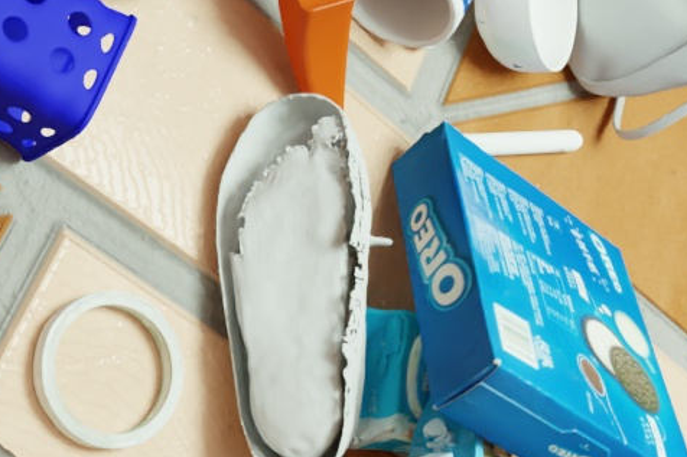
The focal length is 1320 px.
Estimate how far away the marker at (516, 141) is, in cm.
100.3
